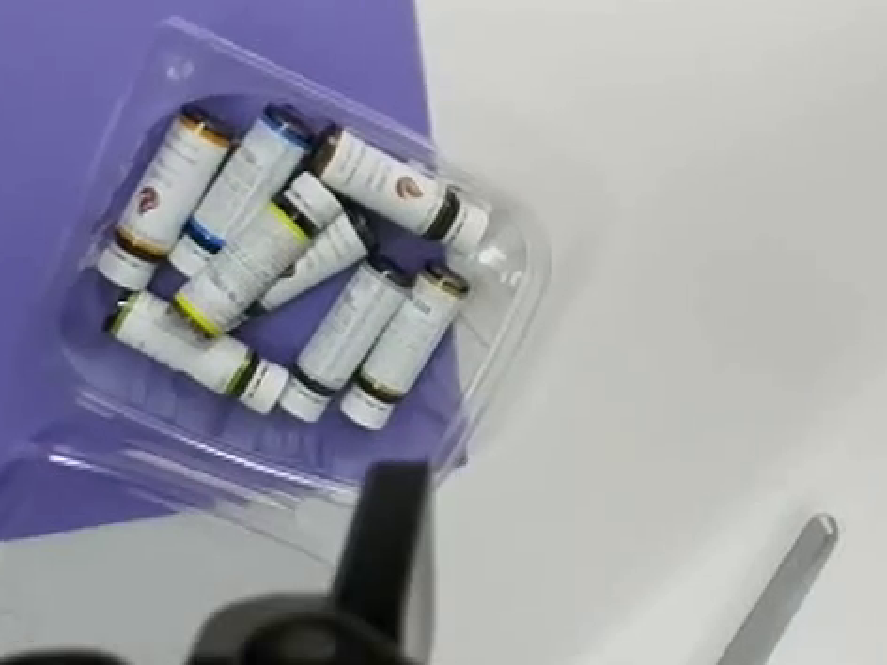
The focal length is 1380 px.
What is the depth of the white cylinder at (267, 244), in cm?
57.1
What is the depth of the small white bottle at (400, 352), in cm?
62.0
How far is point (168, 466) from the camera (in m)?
0.62
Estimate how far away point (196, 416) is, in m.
0.62
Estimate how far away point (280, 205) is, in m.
0.57
